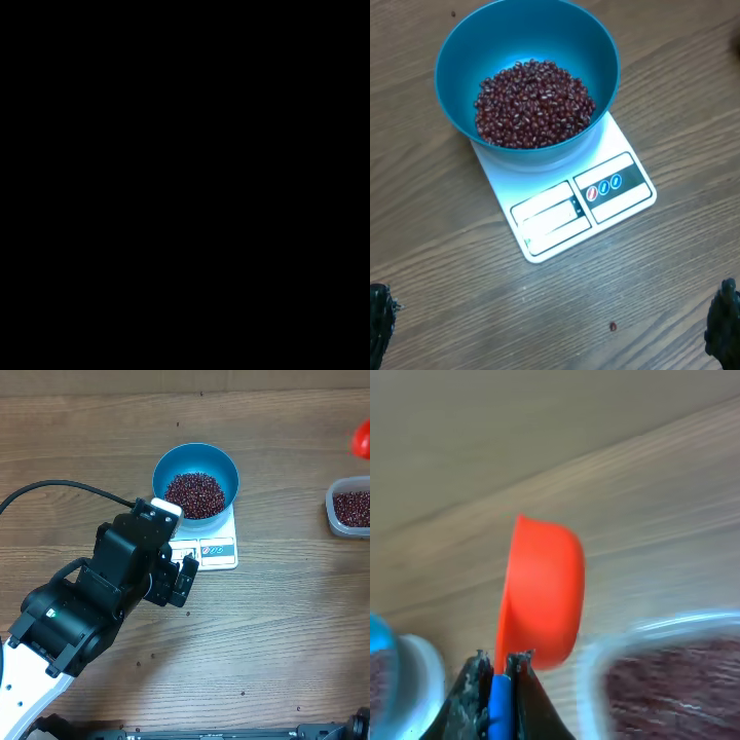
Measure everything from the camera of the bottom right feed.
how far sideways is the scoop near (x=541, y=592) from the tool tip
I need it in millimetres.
right by 11
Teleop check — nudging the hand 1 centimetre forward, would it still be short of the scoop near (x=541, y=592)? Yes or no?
yes
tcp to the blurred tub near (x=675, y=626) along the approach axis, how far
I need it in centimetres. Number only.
14.4
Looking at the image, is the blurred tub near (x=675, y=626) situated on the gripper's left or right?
right
